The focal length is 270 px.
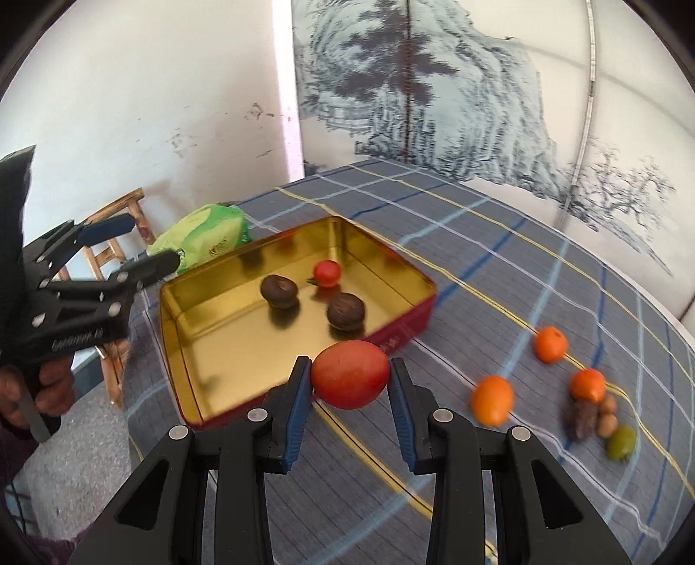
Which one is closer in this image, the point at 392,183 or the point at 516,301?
the point at 516,301

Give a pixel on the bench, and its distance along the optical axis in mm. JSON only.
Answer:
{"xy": [500, 261], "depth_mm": 350}

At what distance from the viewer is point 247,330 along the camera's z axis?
0.262 m

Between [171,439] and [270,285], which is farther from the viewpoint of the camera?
[270,285]

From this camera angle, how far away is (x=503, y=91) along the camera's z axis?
433 mm

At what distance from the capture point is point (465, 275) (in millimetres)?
324

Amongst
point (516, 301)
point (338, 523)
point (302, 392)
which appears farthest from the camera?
point (516, 301)

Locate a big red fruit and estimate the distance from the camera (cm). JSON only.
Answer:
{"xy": [350, 379], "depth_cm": 10.4}

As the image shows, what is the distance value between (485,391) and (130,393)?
336 mm

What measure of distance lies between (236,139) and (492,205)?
930 millimetres

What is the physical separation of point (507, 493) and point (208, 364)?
0.257 meters

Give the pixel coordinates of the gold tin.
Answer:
(226, 409)

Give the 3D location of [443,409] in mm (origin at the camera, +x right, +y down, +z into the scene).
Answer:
(32, 38, 80)

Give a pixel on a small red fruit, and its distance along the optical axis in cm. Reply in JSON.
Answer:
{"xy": [327, 273], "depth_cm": 28.9}

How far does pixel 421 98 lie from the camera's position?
1.916 ft

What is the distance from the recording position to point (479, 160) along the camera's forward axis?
1.960 feet

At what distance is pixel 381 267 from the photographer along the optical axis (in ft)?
0.994

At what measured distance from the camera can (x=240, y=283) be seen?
0.310 metres

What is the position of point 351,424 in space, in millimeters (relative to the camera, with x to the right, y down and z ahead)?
(2, 102, 194)

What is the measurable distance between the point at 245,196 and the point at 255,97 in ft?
1.417

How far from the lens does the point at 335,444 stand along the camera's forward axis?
0.182 metres

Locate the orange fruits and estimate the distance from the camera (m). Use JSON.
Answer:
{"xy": [492, 400], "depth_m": 0.171}
